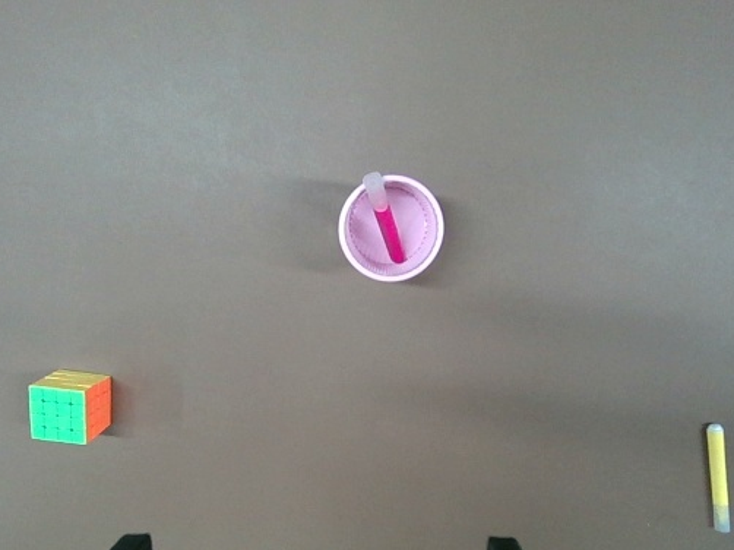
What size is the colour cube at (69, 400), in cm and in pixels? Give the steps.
Real span ≈ 7.8 cm
Edge pixels: (68, 442), (71, 370)
Span in pixels = sqrt((71 - 68)^2 + (442 - 370)^2) = 72 px
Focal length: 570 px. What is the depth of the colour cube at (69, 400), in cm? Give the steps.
Depth = focal length * real span / span in pixels = 570 * 7.8 / 72 = 61.8 cm
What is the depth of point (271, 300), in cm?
59.8
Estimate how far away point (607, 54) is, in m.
0.527
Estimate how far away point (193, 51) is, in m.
0.541
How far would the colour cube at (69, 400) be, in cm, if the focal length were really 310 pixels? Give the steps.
Depth = focal length * real span / span in pixels = 310 * 7.8 / 72 = 33.6 cm
